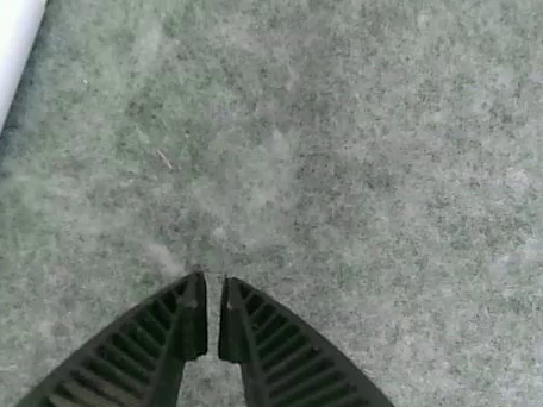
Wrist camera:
### From where this photo was taken, how far away is pixel (157,256)? [m] Answer in JSON.
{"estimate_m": 0.14}

### Could you estimate how far pixel (18,135) is from the camera? [m] Answer in JSON.
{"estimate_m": 0.13}

### Depth to pixel (397,80), please. [m] Answer in JSON.
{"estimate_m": 0.17}

### Which is nearer to the camera, would you say: pixel (136,102) or pixel (443,57)? Answer in JSON.
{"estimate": "pixel (136,102)"}

### So how far away from us is pixel (363,335) in this picture? [m] Answer in JSON.
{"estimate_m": 0.16}

### At what distance from the camera does pixel (348,177) appear? [m] Answer in JSON.
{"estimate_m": 0.16}

